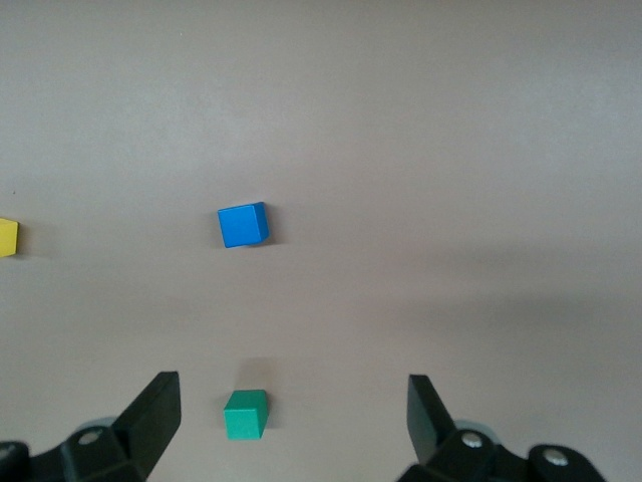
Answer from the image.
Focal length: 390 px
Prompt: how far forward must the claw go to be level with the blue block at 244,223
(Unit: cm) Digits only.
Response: 33.8

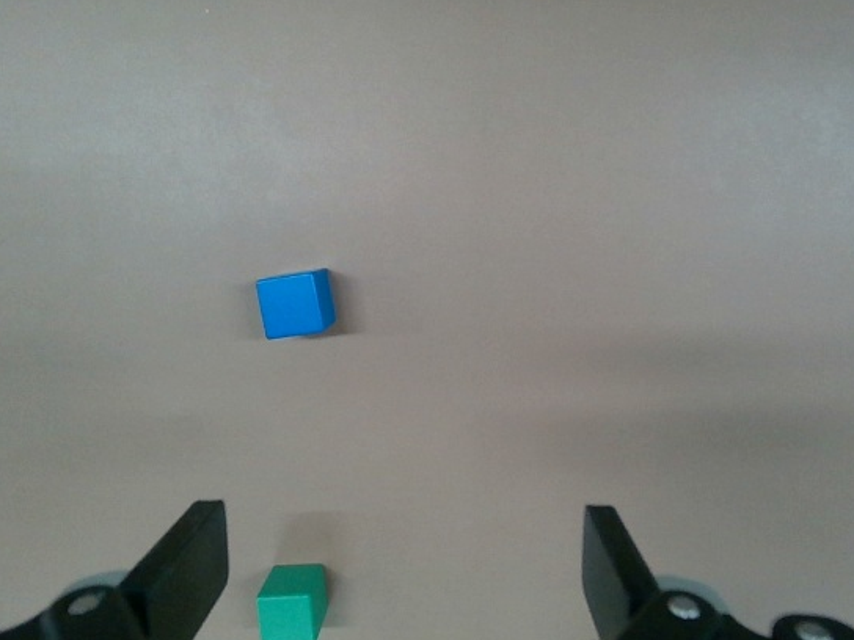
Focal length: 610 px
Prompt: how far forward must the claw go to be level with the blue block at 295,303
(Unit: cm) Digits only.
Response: 33.9

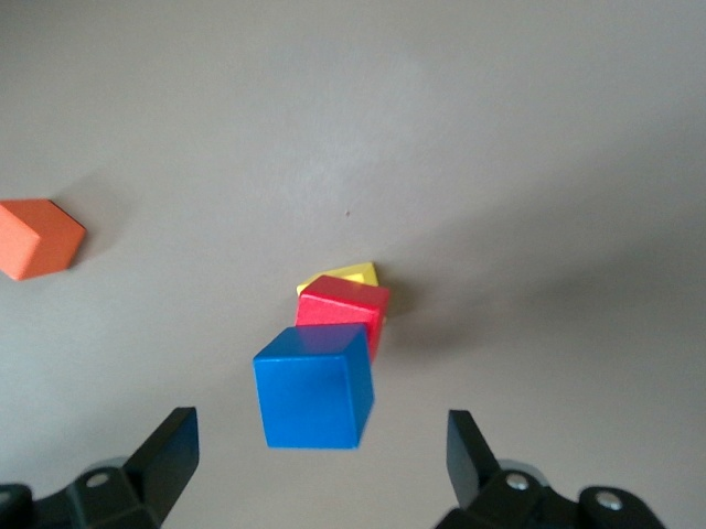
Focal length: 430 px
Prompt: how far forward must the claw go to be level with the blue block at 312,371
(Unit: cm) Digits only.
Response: 4.3

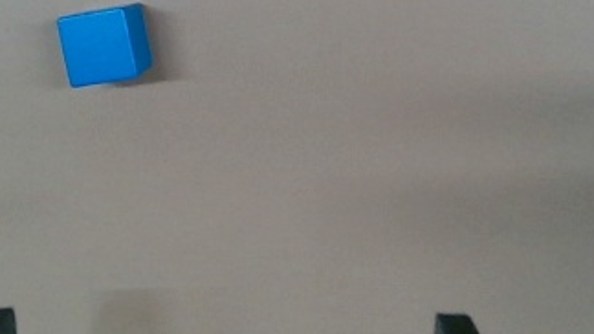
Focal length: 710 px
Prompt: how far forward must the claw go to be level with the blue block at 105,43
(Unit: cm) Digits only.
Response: 33.6

